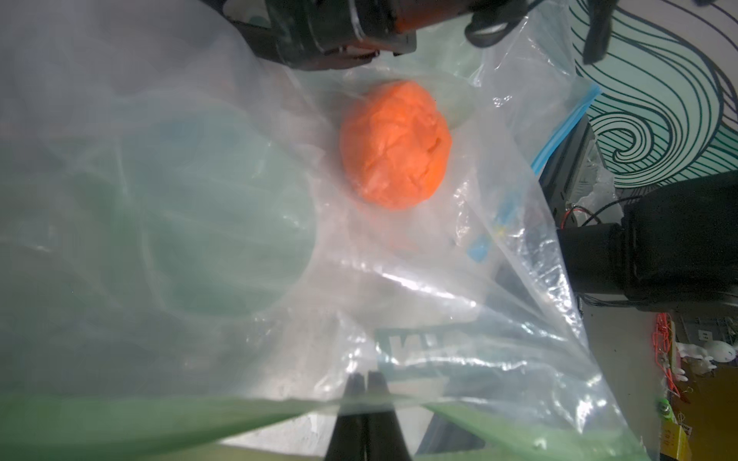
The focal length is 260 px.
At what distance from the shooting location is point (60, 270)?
9.3 centimetres

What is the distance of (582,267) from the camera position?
0.766 feet

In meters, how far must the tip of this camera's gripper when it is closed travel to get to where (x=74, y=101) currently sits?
0.143

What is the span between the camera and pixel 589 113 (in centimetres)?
41.0

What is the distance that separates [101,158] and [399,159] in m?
0.118

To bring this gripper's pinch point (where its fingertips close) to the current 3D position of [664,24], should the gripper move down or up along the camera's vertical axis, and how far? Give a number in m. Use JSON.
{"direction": "up", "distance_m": 0.289}

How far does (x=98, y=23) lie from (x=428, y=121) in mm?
142

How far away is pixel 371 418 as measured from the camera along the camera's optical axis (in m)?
0.068

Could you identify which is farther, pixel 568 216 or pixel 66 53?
pixel 568 216

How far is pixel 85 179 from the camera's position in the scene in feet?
0.311

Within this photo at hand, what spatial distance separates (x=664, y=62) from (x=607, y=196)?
0.555ft

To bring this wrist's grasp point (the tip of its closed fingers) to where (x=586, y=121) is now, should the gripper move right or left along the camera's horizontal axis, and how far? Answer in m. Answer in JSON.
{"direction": "right", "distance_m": 0.348}

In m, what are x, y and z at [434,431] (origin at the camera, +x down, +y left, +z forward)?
(0.128, -0.048, 0.178)

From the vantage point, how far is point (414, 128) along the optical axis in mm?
127

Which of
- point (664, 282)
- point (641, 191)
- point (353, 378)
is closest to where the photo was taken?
point (353, 378)

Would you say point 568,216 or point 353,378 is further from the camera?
point 568,216

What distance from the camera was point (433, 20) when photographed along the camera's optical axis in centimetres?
8.7

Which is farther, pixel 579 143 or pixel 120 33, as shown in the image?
pixel 579 143

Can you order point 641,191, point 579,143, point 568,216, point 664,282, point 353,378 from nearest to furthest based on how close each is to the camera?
point 353,378
point 664,282
point 568,216
point 579,143
point 641,191

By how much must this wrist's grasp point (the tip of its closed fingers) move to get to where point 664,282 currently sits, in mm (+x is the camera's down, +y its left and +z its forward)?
(-16, -224, 98)

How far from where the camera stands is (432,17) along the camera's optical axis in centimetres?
8.6

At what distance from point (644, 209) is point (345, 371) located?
25.9 cm

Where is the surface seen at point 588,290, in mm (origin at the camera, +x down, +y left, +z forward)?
(49, -206, 238)

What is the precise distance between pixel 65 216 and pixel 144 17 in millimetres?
82

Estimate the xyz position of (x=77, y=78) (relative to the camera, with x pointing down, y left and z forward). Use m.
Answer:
(-0.054, 0.107, 0.096)

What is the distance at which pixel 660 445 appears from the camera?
0.421 meters

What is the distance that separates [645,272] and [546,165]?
15.4cm
